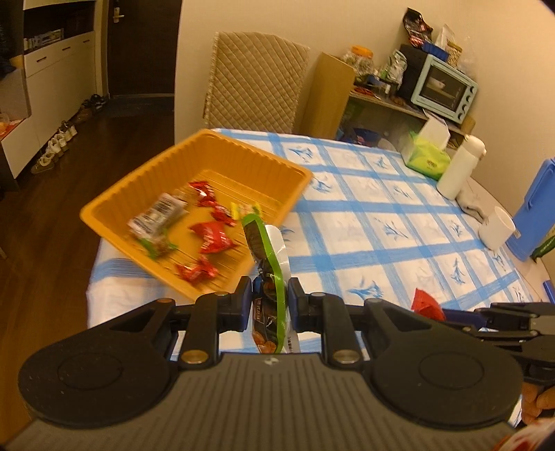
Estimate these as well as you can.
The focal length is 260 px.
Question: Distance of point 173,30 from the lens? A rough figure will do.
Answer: About 201 centimeters from the camera.

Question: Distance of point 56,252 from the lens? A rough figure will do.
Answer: About 101 centimeters from the camera.

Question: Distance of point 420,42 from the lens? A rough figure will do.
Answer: About 95 centimeters from the camera.

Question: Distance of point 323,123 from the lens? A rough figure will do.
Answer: About 118 centimeters from the camera.

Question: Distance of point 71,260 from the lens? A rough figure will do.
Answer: About 101 centimeters from the camera.

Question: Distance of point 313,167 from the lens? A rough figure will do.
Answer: About 54 centimeters from the camera.

